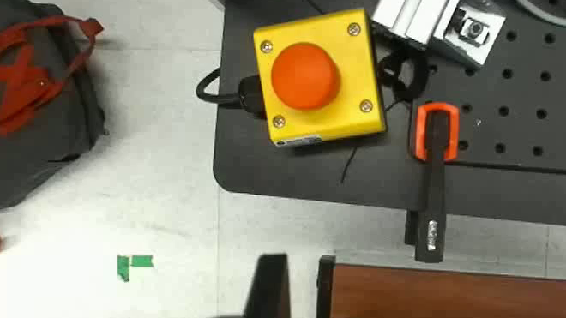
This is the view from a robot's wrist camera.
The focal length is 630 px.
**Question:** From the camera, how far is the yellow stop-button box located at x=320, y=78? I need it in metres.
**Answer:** The camera is 0.391 metres from the yellow stop-button box located at x=320, y=78.

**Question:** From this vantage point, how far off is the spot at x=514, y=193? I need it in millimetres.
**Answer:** Estimated at 441 millimetres.

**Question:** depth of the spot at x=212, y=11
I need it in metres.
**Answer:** That's 1.273 metres.

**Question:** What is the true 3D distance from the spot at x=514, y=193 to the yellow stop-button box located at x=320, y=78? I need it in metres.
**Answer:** About 0.169 metres.

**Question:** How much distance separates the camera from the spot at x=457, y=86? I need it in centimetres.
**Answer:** Its depth is about 44.4 centimetres.

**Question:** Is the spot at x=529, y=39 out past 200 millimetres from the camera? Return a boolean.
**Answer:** True

